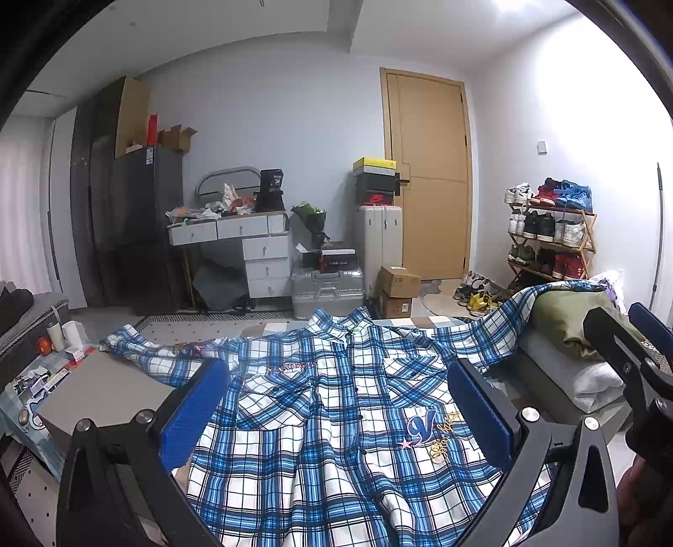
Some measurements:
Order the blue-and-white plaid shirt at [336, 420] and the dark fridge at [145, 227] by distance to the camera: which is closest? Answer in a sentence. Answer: Between the dark fridge at [145, 227] and the blue-and-white plaid shirt at [336, 420], the nearer to the camera turns out to be the blue-and-white plaid shirt.
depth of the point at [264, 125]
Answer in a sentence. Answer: The range from the camera to the point at [264, 125] is 1.82 metres.
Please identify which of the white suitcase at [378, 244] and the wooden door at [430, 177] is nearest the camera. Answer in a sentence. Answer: Between the wooden door at [430, 177] and the white suitcase at [378, 244], the nearer to the camera turns out to be the white suitcase.
